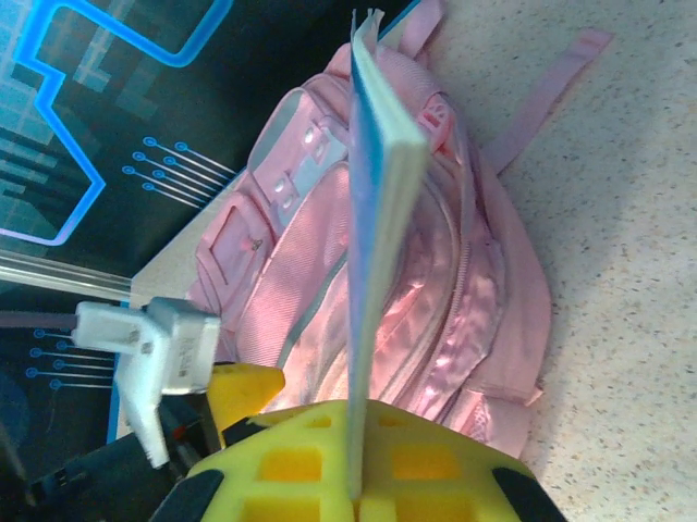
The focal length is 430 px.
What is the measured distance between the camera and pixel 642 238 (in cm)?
26.3

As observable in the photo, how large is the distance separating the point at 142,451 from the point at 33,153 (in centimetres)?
58.0

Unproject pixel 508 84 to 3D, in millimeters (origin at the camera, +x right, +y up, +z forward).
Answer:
(134, 154, 360)

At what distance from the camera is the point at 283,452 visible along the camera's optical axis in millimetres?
71

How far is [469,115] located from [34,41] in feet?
1.598

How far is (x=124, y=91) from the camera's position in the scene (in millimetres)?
545

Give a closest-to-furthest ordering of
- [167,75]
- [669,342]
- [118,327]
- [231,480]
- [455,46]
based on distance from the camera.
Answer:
[231,480] → [118,327] → [669,342] → [455,46] → [167,75]

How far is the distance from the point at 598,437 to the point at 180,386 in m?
0.240

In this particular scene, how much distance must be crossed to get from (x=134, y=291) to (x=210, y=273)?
435mm

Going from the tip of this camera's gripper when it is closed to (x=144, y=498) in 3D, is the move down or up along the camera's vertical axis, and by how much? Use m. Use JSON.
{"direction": "down", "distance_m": 0.077}

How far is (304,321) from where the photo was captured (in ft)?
1.052

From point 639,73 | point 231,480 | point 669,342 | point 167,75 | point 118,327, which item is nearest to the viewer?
point 231,480

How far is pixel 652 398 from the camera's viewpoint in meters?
0.239

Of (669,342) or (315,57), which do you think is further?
(315,57)

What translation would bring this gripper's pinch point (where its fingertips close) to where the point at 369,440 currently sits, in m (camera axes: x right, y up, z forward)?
(0.002, 0.005, -0.022)

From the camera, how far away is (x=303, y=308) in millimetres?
332

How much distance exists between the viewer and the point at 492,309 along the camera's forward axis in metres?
0.248

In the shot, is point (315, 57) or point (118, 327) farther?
point (315, 57)

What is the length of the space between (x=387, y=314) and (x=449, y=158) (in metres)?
0.128

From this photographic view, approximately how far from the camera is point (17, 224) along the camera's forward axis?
28.41 inches

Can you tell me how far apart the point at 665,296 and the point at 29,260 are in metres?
0.958

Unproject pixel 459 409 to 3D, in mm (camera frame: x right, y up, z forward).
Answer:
(64, -85, 249)

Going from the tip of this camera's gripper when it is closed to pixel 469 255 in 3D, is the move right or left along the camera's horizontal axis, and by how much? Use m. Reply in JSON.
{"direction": "right", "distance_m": 0.068}

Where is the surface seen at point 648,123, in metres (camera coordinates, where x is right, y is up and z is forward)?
(0.196, 0.093, 0.276)

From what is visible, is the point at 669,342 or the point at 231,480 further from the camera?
the point at 669,342

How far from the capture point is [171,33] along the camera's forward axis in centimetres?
49.1

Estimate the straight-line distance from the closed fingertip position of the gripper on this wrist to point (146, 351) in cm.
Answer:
14.8
